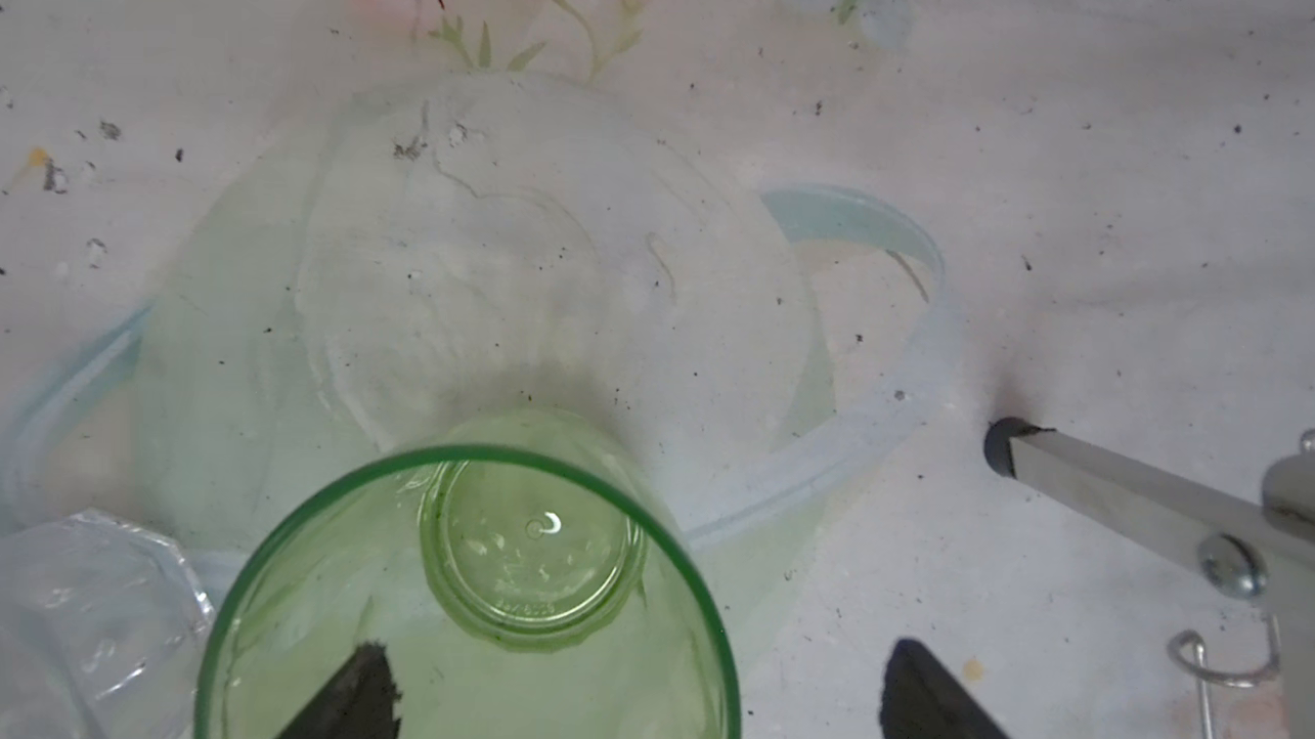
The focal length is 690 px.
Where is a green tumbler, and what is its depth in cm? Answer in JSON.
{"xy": [493, 554], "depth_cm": 19.6}
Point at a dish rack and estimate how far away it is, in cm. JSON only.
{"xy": [1298, 562], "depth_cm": 10.7}
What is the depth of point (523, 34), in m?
0.19
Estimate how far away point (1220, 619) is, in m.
0.20
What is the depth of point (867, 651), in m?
0.20
